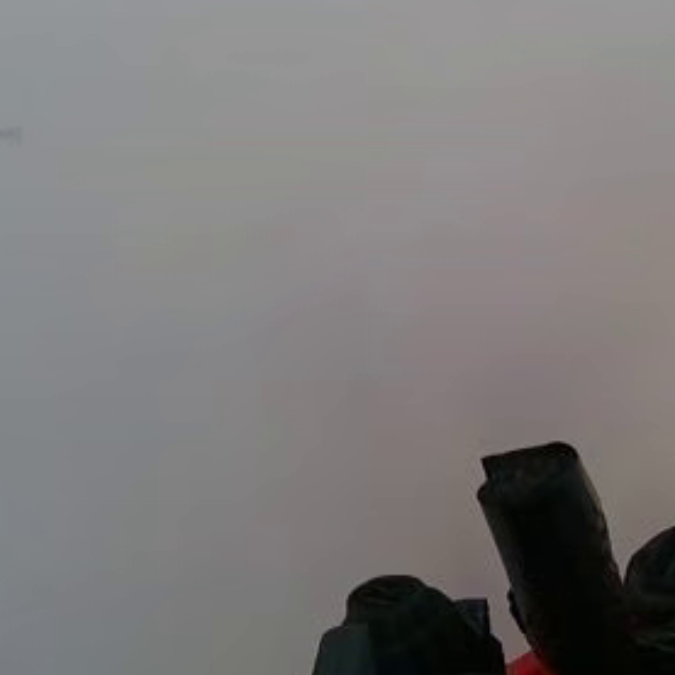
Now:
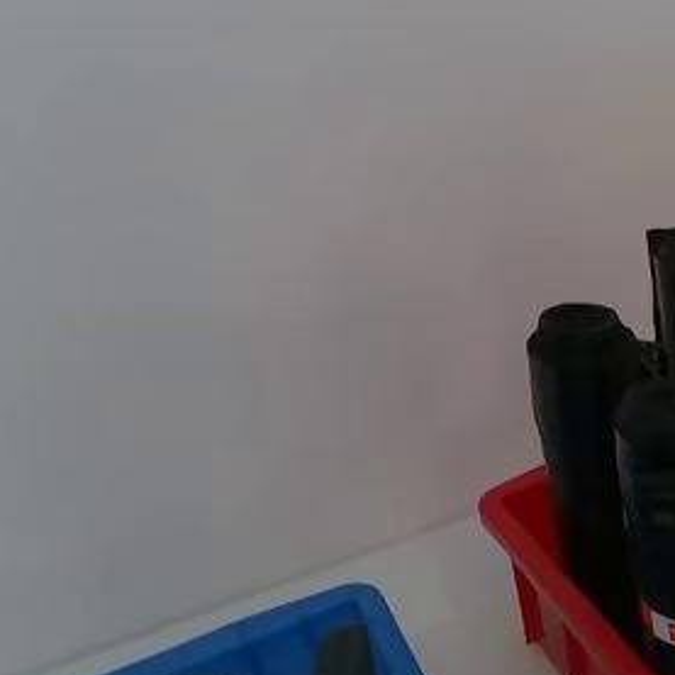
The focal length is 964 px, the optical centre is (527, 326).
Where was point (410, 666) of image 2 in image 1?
out of view
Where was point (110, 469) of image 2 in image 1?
out of view
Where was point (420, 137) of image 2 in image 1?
[243, 400]
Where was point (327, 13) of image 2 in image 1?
[120, 301]
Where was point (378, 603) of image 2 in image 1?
out of view
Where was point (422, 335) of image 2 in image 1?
[284, 596]
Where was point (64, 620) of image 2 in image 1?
out of view
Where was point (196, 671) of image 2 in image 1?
out of view
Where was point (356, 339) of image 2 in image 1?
[212, 617]
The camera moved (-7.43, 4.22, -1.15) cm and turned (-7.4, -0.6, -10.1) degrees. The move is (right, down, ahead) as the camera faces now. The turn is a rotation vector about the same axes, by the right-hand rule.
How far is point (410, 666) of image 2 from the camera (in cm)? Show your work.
In image 1: out of view, so can't triangulate
Depth ≈ 32.4 cm
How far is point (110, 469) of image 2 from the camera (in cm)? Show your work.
In image 1: out of view, so can't triangulate
Depth ≈ 43.3 cm
